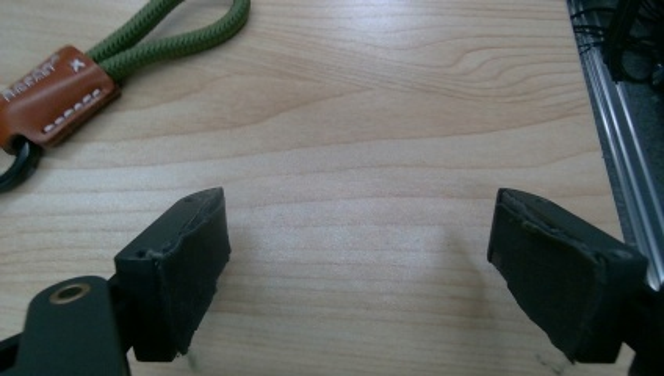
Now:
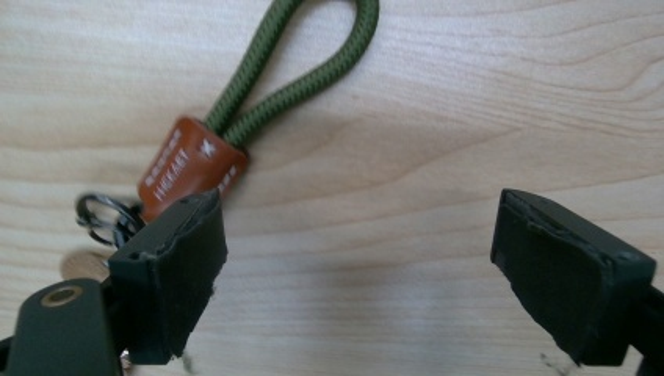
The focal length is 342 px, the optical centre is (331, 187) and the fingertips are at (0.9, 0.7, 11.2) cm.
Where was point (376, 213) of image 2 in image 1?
[235, 152]
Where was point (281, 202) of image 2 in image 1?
[140, 137]
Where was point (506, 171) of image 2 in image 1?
[364, 120]
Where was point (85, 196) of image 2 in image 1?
out of view
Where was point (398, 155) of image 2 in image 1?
[261, 103]
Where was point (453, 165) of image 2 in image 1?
[312, 113]
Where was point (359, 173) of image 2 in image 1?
[223, 115]
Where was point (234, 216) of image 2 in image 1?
[86, 149]
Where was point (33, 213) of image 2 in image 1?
out of view
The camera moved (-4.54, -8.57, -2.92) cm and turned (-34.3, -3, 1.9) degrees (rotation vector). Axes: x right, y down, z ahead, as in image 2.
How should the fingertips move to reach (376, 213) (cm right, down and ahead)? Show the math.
Match in image 1: (235, 152)
Lens distortion: small
Corrected for the turn = (235, 152) rotated by (34.3, 3, -1.9) degrees = (224, -94)
Disparity in y = -94 - 213 = -307 px
Pixels from centre = -94 - 187 = -281 px
Depth = (focal length * move down - pixels from centre * move ahead) / disparity = (342 * (-8.57) - (-281) * (-2.92)) / (-307) = (-2930.94 - 820.52) / (-307) = -3751.46 / (-307) = 12.2 cm
Right of the camera = (x - centre x) * depth / focal length = (376 - 331) * 12.2 / 342 = 1.6 cm
Down from the camera = (y - centre y) * depth / focal length = (213 - 187) * 12.2 / 342 = 0.9 cm
Offset = (right, down, depth) - fingertips = (1.6, 0.9, 12.2) - (0.9, 0.7, 11.2) = (0.7, 0.2, 1.0) cm
Between the fingers? maybe
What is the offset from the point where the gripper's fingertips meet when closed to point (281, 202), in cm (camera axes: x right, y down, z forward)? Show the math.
Match in image 1: (140, 137)
Lens distortion: small
Corrected for the turn = (140, 137) rotated by (34.3, 3, -1.9) degrees = (100, -111)
Disparity in y = -111 - 202 = -313 px
Pixels from centre = -111 - 187 = -298 px
Depth = (focal length * move down - pixels from centre * move ahead) / disparity = (342 * (-8.57) - (-298) * (-2.92)) / (-313) = (-2930.94 - 870.16) / (-313) = -3801.1 / (-313) = 12.1 cm
Right of the camera = (x - centre x) * depth / focal length = (281 - 331) * 12.1 / 342 = -1.8 cm
Down from the camera = (y - centre y) * depth / focal length = (202 - 187) * 12.1 / 342 = 0.5 cm
Offset = (right, down, depth) - fingertips = (-1.8, 0.5, 12.1) - (0.9, 0.7, 11.2) = (-2.7, -0.2, 0.9) cm
Between the fingers? maybe
